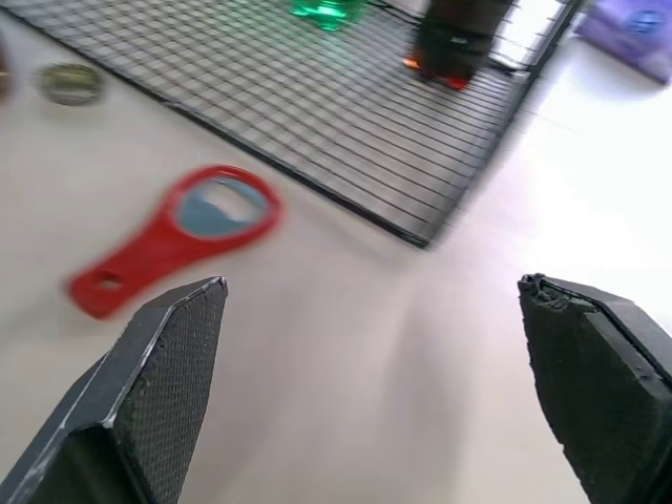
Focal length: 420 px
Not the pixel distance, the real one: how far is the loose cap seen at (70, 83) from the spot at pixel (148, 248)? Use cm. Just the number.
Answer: 11.6
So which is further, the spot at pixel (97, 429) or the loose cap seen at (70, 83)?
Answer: loose cap seen at (70, 83)
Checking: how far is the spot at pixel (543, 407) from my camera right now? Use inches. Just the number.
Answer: 3.4
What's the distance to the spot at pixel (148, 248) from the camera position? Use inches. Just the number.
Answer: 5.9
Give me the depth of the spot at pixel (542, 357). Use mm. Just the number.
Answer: 87
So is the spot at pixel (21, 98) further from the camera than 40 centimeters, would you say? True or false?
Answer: false
